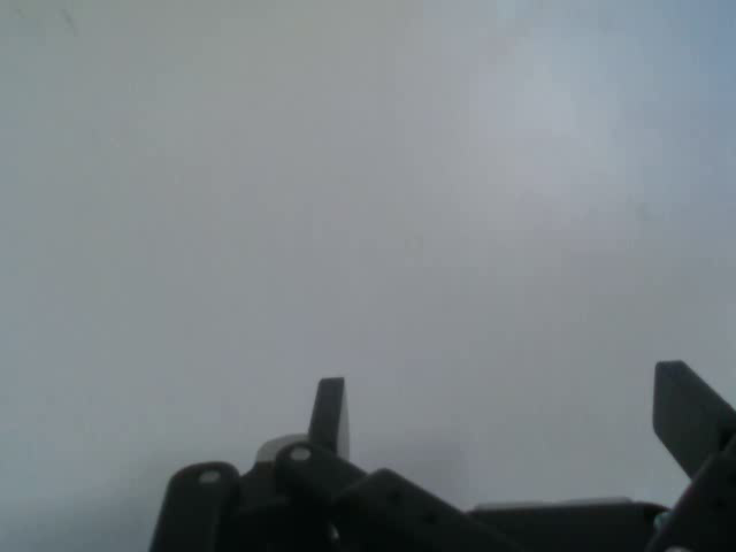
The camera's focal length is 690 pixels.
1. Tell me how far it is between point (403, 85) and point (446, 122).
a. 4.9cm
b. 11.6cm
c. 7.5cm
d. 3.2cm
d
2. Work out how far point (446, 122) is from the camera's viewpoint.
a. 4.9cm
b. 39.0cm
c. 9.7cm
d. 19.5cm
b
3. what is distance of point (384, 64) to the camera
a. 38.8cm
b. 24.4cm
a
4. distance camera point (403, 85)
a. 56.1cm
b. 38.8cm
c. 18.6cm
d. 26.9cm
b
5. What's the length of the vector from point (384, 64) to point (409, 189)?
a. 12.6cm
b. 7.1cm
b
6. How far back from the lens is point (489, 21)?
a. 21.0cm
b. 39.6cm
b
